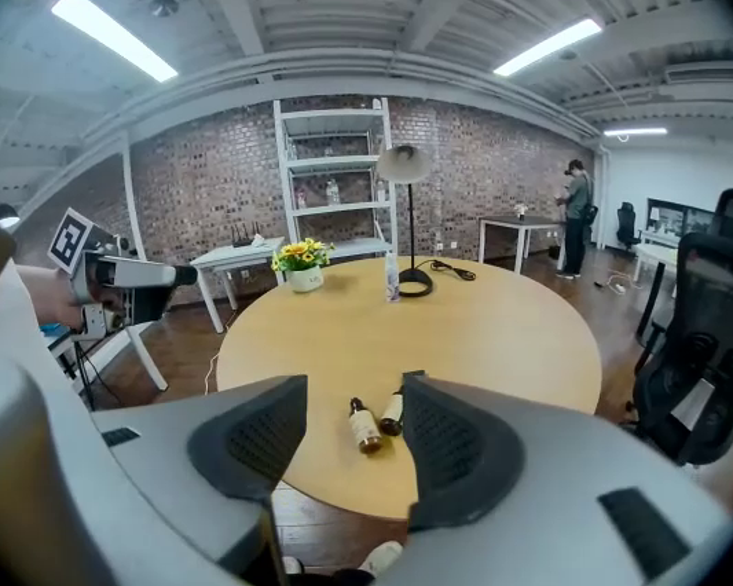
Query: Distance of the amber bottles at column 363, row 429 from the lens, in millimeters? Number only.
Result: 240
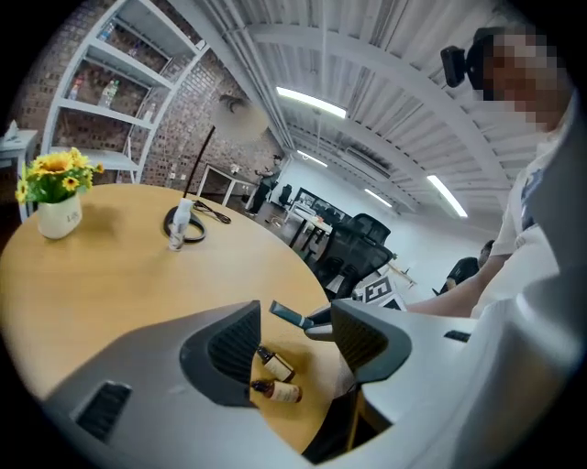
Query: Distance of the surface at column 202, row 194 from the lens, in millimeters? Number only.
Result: 2697
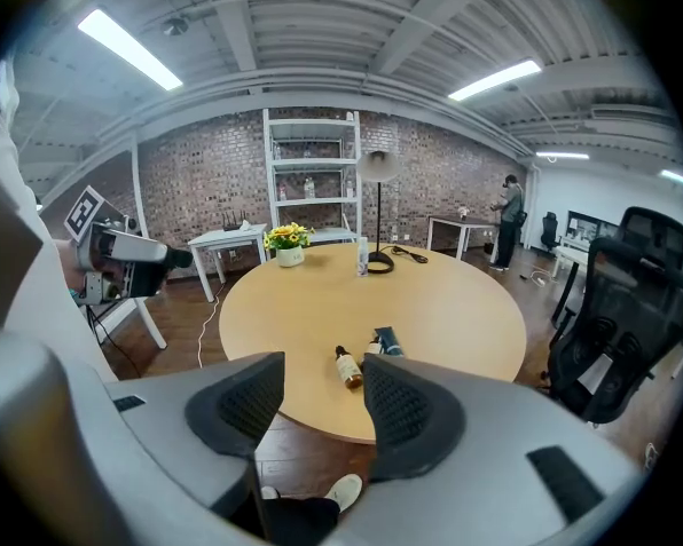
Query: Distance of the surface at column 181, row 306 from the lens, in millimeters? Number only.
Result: 1646
